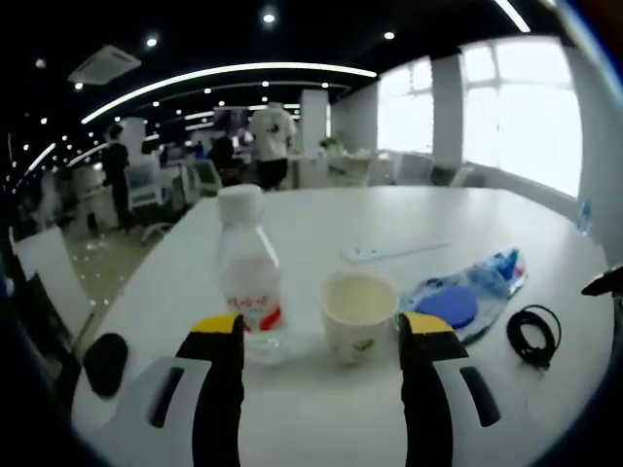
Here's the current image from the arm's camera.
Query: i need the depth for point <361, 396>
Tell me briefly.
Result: Looking through the camera, point <361, 396> is about 14.3 cm away.
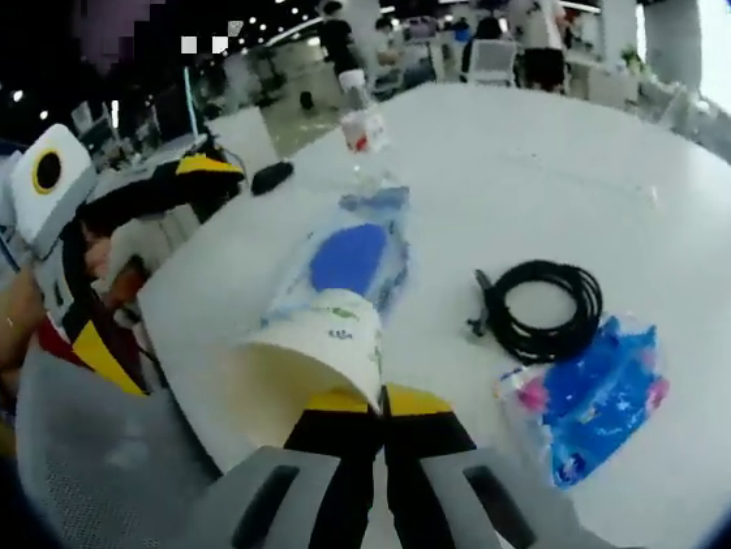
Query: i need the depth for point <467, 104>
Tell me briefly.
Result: Looking through the camera, point <467, 104> is about 60.3 cm away.
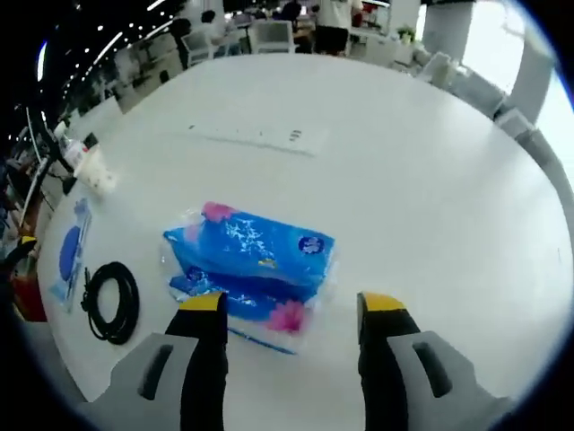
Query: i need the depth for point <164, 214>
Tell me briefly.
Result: Looking through the camera, point <164, 214> is about 19.3 cm away.
